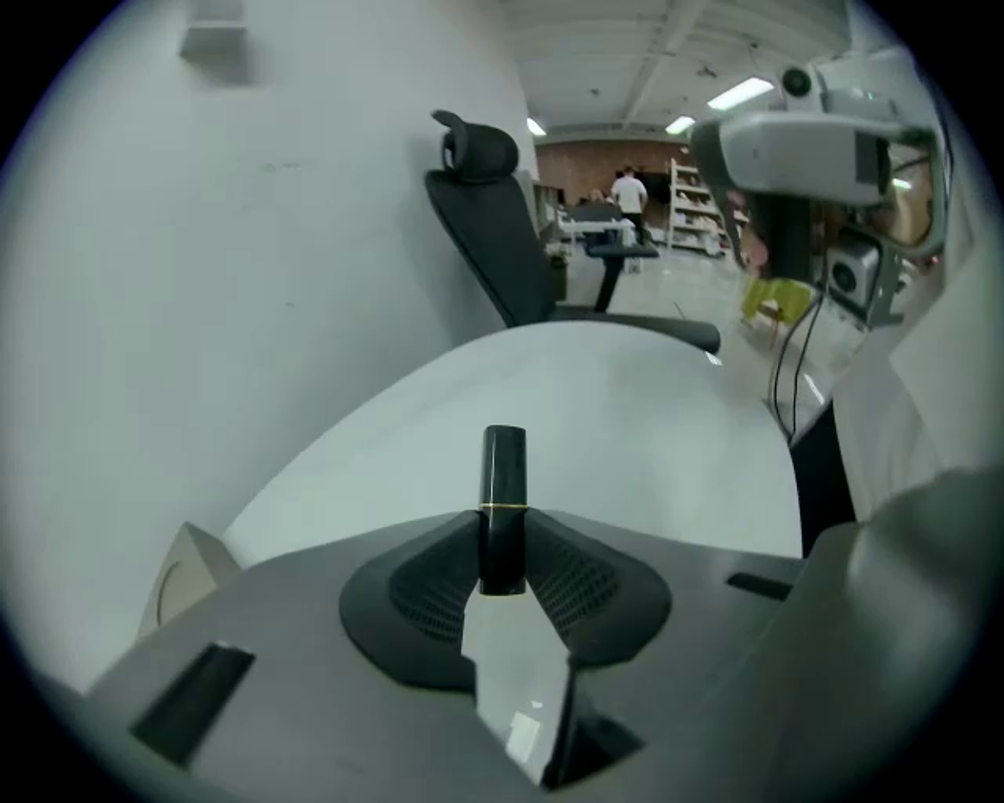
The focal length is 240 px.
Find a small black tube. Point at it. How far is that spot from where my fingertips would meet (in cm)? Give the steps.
Where the fingertips would meet: pixel (519, 507), depth ≈ 11.0 cm
Small black tube: pixel (504, 465), depth ≈ 11.0 cm
Forward = object depth - fingertip depth = 11.0 - 11.0 = 0.0 cm
Right of the fingertips ≈ -0.7 cm
Down from the fingertips ≈ -2.2 cm
Distance = sqrt(forward^2 + right^2 + down^2) = sqrt(0.0^2 + (-0.7)^2 + (-2.2)^2) = 2.3 cm
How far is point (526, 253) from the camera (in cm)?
59.1
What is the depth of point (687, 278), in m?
2.170
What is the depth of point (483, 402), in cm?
23.2
